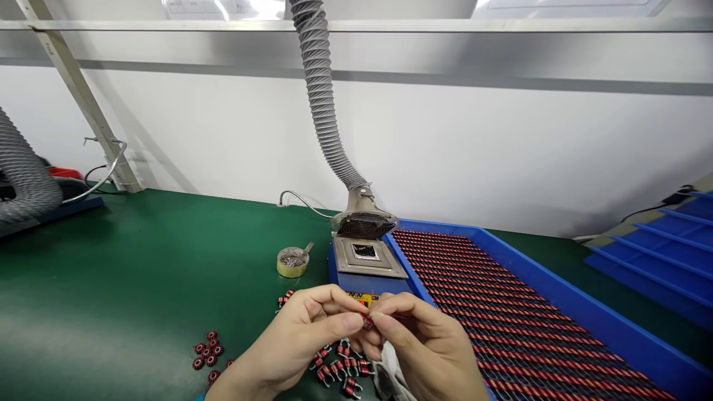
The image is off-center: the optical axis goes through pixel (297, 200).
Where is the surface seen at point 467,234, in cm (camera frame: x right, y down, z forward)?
(63.4, 17.0, 65.0)

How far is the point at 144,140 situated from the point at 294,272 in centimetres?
97.4

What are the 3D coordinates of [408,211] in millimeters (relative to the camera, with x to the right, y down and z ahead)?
(491, 70, 768)

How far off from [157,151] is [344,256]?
0.996 meters

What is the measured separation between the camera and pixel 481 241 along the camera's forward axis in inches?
24.14

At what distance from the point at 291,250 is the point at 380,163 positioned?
539 millimetres

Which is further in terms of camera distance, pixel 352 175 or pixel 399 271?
pixel 352 175

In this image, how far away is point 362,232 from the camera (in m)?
0.470

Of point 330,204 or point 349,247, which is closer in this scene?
point 349,247

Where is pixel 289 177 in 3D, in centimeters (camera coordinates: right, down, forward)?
(-3.8, -12.8, 76.6)

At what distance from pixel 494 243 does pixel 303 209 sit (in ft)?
2.236

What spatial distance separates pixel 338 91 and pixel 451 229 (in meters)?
0.758

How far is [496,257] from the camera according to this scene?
1.824ft

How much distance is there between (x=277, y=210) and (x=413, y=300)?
708 mm

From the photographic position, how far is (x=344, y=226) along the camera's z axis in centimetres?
45.8

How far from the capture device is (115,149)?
0.737 meters

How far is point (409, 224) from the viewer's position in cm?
64.8

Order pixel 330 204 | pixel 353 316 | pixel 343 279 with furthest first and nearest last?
pixel 330 204
pixel 343 279
pixel 353 316

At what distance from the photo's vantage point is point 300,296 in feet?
0.557

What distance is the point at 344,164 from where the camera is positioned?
571 millimetres

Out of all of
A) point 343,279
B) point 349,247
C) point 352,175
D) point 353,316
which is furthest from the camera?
point 352,175

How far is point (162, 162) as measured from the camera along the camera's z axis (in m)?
0.862

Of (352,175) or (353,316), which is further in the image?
(352,175)
